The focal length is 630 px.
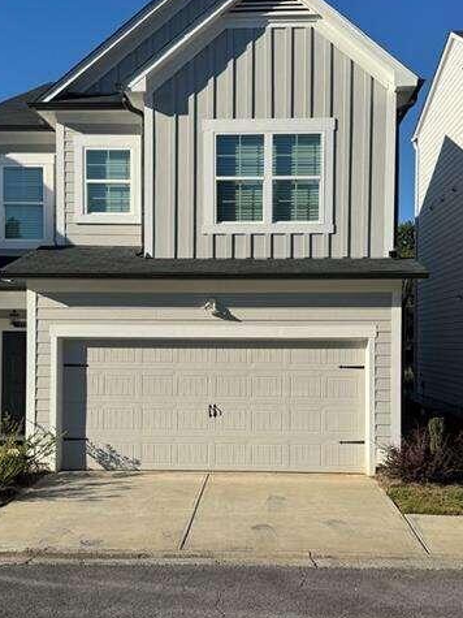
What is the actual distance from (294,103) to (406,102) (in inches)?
80.5

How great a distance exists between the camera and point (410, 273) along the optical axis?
10125 mm

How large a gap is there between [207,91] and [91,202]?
9.97 ft

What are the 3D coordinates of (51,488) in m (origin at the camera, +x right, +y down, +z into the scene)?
(-2.78, 2.77, 9.62)

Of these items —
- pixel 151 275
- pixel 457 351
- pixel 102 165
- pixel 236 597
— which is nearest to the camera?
pixel 236 597

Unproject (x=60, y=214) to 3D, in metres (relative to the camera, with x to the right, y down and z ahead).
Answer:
(-3.28, -1.81, 12.22)

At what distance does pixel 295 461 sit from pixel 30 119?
29.5 feet

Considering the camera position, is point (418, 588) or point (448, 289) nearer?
point (418, 588)

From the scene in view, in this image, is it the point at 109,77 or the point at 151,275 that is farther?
the point at 109,77

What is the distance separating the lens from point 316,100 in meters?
11.0

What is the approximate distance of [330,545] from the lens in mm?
6967

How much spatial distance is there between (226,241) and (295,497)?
178 inches

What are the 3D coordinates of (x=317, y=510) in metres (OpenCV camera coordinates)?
(1.16, 2.71, 8.34)

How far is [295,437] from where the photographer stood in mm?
10622

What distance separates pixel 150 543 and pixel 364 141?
7481 millimetres

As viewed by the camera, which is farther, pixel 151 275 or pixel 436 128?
pixel 436 128

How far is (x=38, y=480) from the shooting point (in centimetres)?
1007

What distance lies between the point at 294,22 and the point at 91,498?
8.49 meters

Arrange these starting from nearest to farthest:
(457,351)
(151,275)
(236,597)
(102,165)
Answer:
(236,597), (151,275), (102,165), (457,351)

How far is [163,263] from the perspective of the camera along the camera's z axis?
10.8m

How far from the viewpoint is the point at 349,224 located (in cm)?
1092

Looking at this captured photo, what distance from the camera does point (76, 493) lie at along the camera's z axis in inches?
366

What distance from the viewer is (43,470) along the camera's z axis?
1042 centimetres
